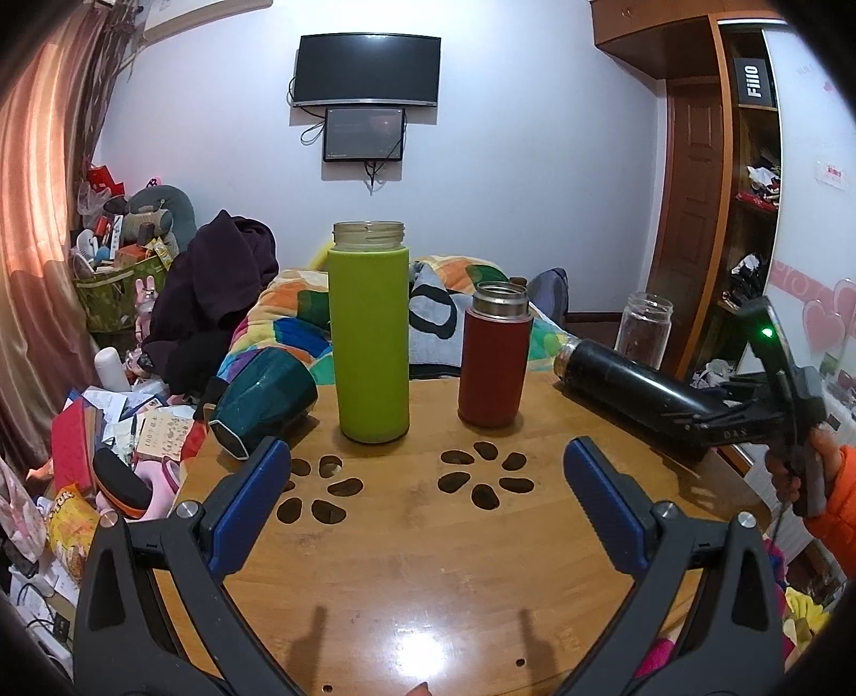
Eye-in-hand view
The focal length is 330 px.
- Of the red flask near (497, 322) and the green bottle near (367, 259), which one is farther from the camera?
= red flask
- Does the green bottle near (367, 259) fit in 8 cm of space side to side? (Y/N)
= Y
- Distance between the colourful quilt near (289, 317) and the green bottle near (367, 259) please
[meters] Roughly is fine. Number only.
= 0.59
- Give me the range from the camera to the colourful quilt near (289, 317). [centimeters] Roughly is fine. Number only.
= 72
